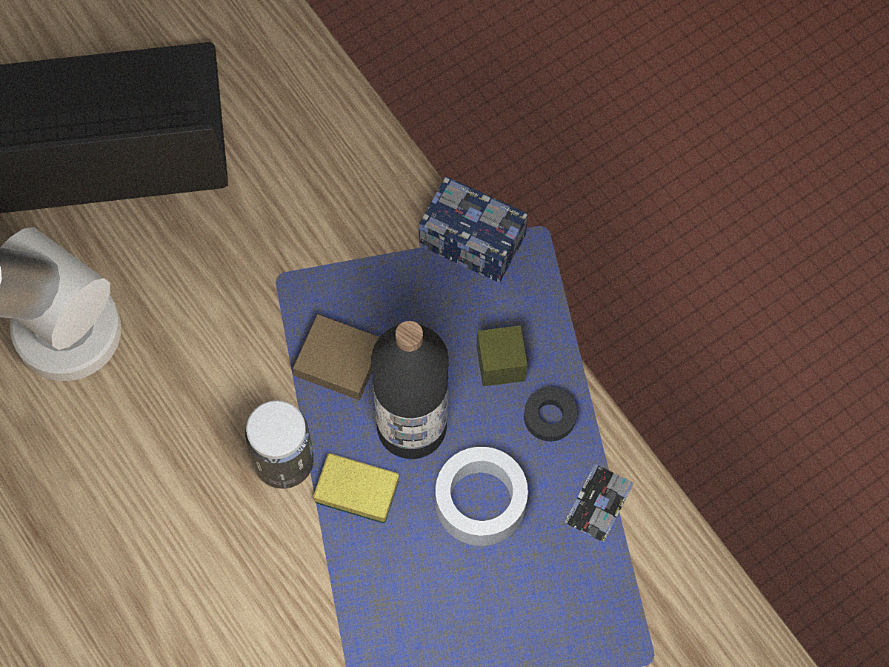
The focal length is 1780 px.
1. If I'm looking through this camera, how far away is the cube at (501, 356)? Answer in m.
2.22 metres
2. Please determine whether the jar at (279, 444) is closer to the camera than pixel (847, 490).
yes
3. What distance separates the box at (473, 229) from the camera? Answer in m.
2.26 metres
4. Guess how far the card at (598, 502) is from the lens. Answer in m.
2.20 metres
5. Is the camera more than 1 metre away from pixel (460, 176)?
yes
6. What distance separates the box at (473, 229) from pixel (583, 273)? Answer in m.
0.76 metres
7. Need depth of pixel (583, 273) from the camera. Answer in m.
3.00 metres
